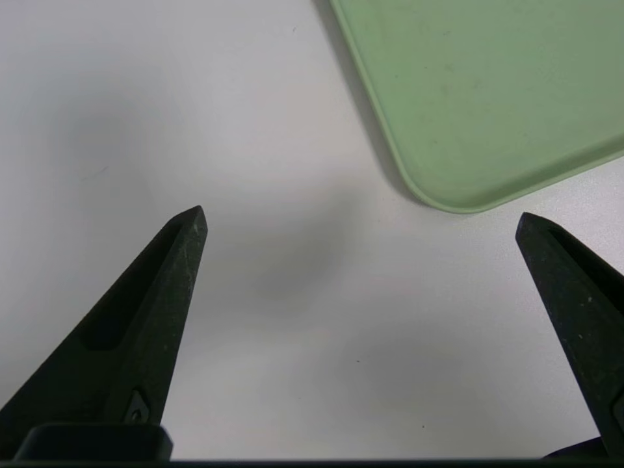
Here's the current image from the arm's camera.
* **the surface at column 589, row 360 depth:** 0.087 meters
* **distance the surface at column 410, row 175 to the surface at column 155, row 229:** 0.140 meters
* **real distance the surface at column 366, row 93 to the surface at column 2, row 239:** 0.218 meters
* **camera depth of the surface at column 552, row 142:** 0.205 meters
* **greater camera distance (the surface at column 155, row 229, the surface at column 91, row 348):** The surface at column 155, row 229
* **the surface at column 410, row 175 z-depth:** 0.213 meters
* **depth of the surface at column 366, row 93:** 0.209 meters
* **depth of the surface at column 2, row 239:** 0.242 meters
